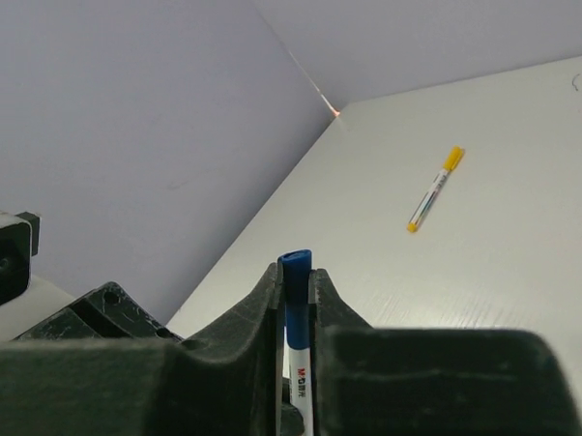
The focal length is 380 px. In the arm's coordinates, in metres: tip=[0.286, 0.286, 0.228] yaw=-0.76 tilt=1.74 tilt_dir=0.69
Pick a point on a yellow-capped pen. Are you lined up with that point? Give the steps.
Yellow-capped pen: at (456, 154)
Going straight down, the gripper lands at: (308, 272)
Offset right in the picture ≈ 0.078 m
Offset up in the picture ≈ 0.345 m
Picture right, in the arm's axes = (cos(yaw), sin(yaw)) = (cos(-0.76), sin(-0.76)) = (0.725, -0.689)
Picture up, in the arm's axes = (-sin(yaw), cos(yaw)) = (0.689, 0.725)
Move = offset right * picture right + offset up * picture up = 0.078 * (0.725, -0.689) + 0.345 * (0.689, 0.725) = (0.294, 0.196) m
Target = tip + move = (0.286, 0.286) + (0.294, 0.196) = (0.580, 0.482) m
Length of the move = sqrt(0.294^2 + 0.196^2) = 0.353 m
Lined up (within 0.02 m)? 0.353 >= 0.02, so no
